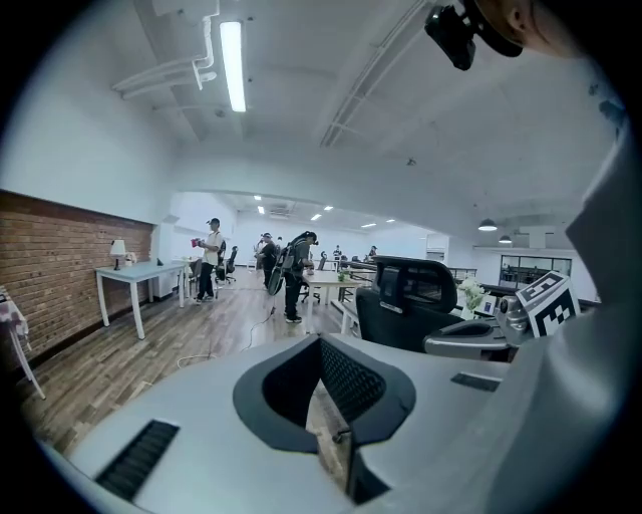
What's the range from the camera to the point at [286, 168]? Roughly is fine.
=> Estimated at 250cm.
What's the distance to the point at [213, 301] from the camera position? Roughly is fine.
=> About 248cm.
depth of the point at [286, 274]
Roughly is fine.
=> 223cm, roughly.
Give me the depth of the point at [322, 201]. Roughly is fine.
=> Close to 276cm.
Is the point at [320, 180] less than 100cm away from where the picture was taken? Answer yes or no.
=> no
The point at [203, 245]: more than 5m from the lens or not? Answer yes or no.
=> no
